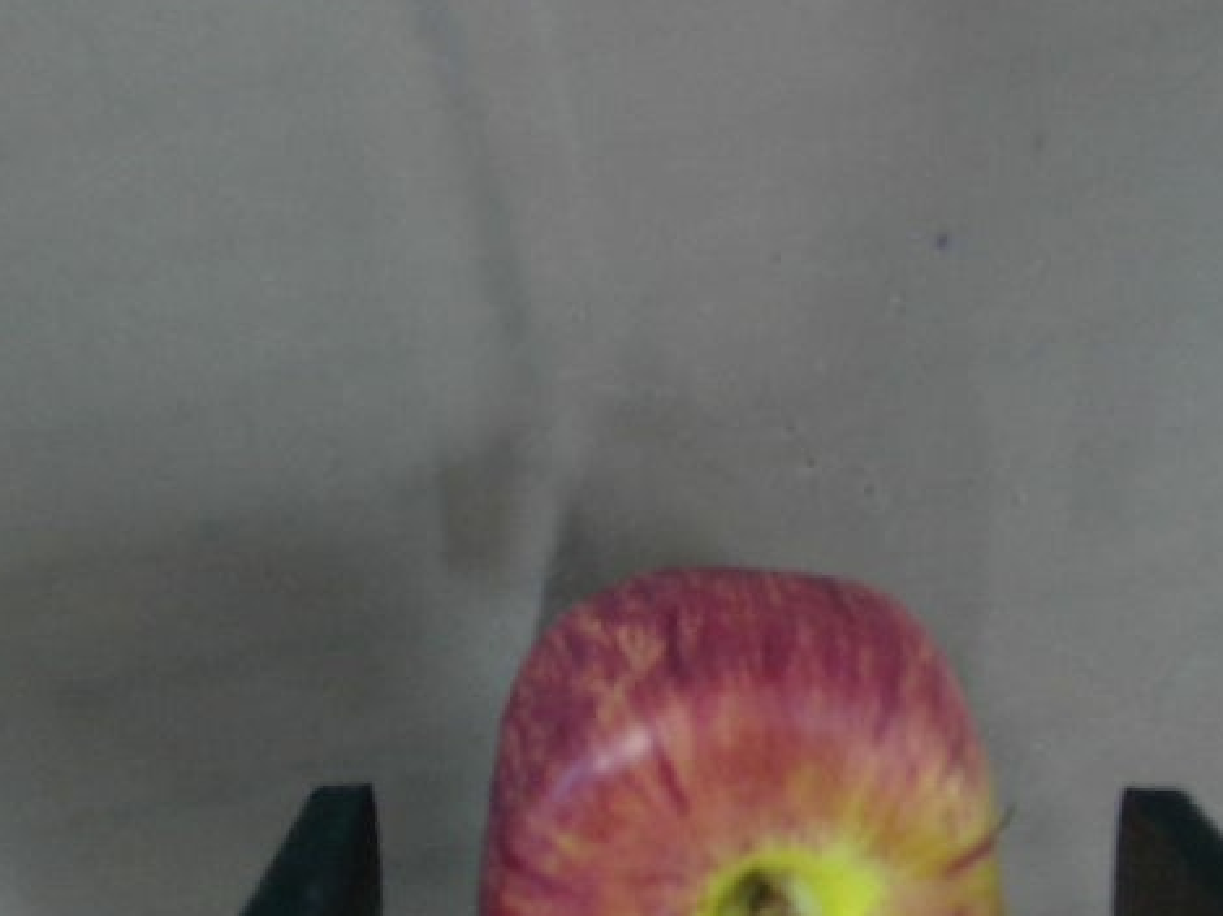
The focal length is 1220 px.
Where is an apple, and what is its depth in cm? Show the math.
Location: (745, 823)
Opposite edges: (490, 809), (992, 809)
Size in pixels = 992 − 490 = 502 px
True size ≈ 5.3 cm
Depth = focal length × true size ÷ size in pixels = 1220 × 5.3 ÷ 502 = 12.9 cm
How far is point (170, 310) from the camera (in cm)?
16.9
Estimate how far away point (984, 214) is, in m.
0.173
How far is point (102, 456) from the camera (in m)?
0.173
